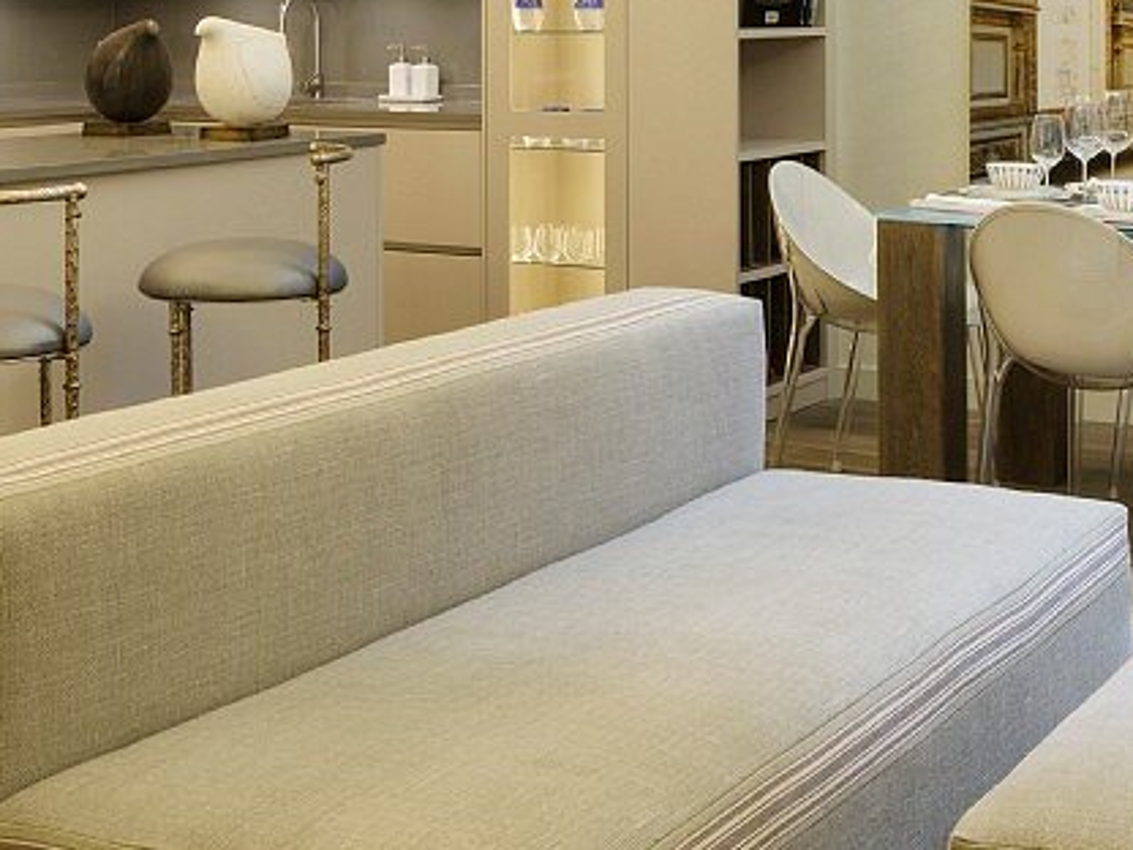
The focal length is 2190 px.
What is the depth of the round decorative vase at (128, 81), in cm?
530.1
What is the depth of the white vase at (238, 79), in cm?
543.0
